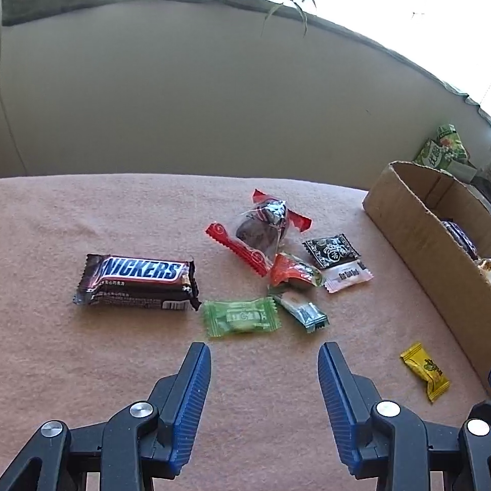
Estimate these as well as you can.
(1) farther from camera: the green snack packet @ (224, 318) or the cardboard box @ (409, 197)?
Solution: The cardboard box is further.
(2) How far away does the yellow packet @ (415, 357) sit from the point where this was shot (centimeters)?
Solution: About 21.6 cm.
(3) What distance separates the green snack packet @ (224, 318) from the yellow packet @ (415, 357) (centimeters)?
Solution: approx 15.0 cm
